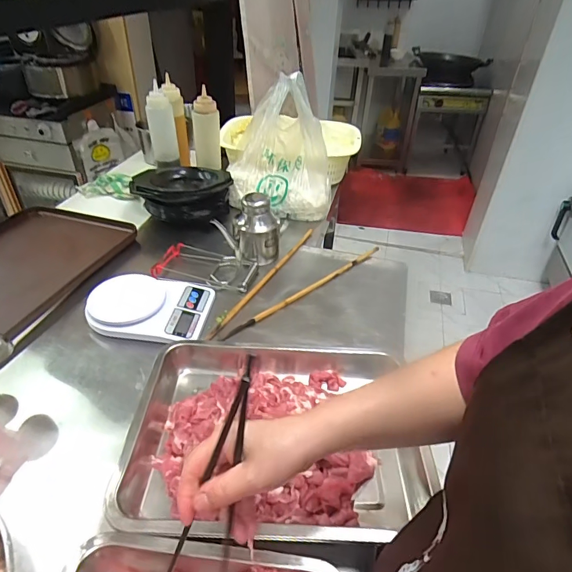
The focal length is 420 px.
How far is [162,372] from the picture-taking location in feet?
1.967

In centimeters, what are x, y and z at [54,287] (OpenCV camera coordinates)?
(-43.6, 0.3, 79.6)

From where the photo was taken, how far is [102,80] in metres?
2.173

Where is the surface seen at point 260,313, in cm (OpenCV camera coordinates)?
(-4.3, 4.7, 72.3)

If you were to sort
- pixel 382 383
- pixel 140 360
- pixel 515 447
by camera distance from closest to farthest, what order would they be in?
pixel 515 447 → pixel 382 383 → pixel 140 360

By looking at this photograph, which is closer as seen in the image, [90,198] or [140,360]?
[140,360]

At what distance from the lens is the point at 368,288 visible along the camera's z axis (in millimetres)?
809

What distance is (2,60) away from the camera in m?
2.001

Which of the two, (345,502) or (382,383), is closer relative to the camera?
(382,383)

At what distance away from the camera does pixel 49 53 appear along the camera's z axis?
206.9cm

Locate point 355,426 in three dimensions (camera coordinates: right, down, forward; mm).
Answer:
(58, 116, 349)

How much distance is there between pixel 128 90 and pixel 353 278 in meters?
2.093

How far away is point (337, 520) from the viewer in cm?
44.6

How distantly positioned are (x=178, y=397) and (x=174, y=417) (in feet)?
0.181

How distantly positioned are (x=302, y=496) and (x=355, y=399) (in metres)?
0.169

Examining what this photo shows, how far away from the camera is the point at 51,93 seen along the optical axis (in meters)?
2.043

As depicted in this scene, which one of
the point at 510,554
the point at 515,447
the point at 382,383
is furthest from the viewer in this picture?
the point at 382,383

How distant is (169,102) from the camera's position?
1.041m

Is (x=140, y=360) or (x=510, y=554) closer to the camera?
(x=510, y=554)

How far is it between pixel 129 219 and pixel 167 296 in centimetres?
36.7

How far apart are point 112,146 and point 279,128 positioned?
61.12 inches

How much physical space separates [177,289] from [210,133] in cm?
45.9

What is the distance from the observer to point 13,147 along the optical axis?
2078 millimetres
